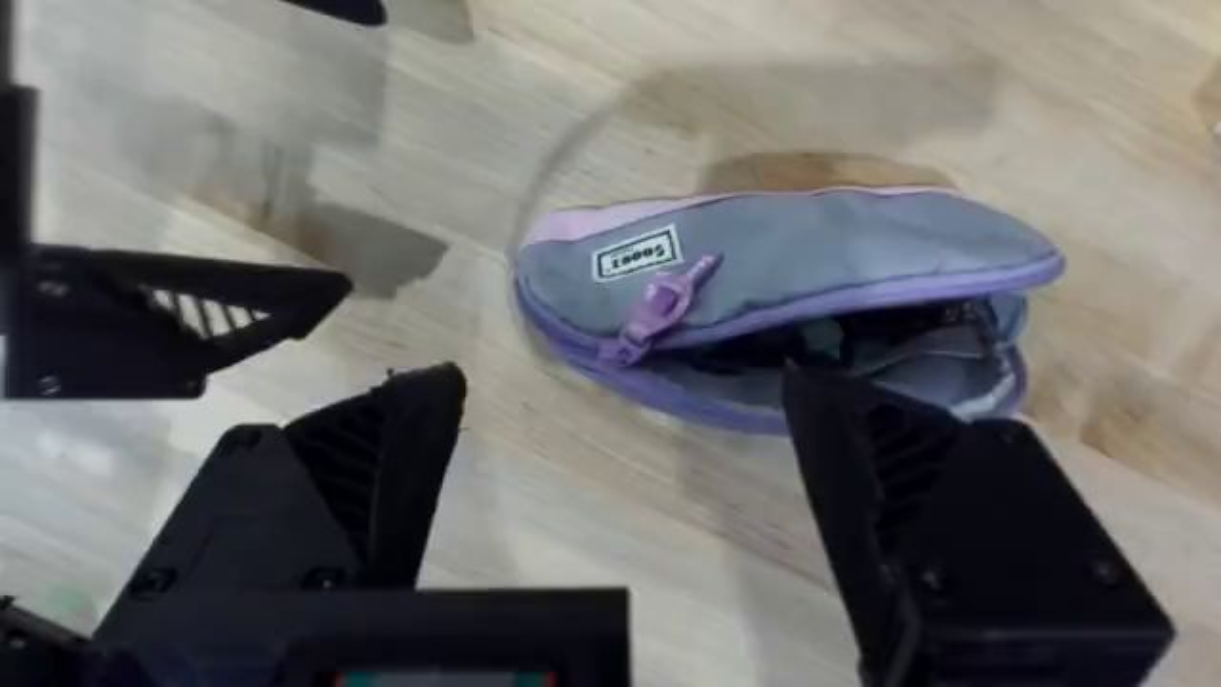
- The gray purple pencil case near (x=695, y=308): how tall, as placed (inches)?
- 3.8 inches
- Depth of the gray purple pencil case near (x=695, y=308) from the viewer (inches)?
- 10.6 inches
